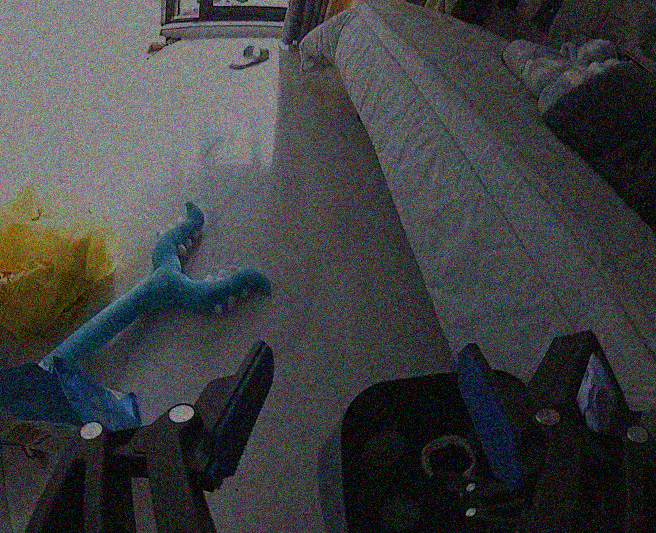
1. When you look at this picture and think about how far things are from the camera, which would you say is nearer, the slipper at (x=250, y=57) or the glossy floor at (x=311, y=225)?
the glossy floor
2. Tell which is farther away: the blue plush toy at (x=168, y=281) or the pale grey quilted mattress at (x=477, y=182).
the blue plush toy
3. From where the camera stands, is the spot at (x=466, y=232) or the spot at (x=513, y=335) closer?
the spot at (x=513, y=335)
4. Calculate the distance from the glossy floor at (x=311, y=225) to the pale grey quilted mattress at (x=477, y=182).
45.3 centimeters
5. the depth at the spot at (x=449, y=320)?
44.2 centimeters
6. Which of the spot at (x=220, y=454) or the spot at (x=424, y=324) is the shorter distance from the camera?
the spot at (x=220, y=454)
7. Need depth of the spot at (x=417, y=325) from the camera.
66.5 centimeters
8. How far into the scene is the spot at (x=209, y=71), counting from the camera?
120.1 centimeters
